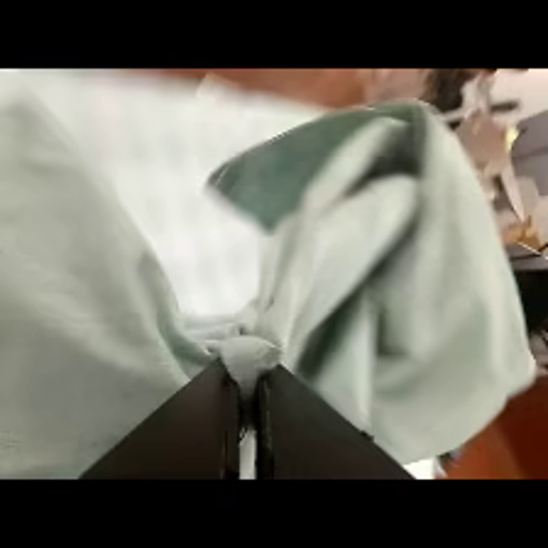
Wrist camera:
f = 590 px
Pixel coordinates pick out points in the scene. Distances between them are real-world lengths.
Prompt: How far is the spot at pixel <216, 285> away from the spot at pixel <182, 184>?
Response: It's about 137 millimetres.

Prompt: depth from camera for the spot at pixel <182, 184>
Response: The depth is 757 millimetres.

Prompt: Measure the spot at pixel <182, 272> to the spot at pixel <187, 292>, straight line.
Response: Straight line: 25 millimetres.

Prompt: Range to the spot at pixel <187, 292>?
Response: Somewhere near 724 millimetres.

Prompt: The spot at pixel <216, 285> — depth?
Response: The spot at pixel <216, 285> sits about 769 millimetres away.

